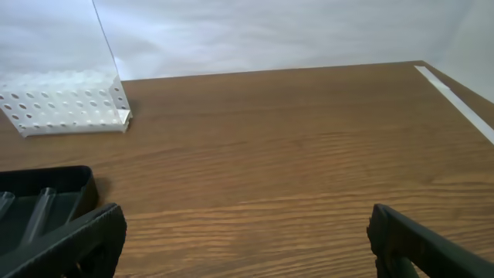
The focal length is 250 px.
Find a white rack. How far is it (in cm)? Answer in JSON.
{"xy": [55, 103], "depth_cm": 40.1}
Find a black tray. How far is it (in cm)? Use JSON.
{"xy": [26, 191], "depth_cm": 32.5}
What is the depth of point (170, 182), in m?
0.353
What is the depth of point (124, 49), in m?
0.545
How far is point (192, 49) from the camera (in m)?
0.564
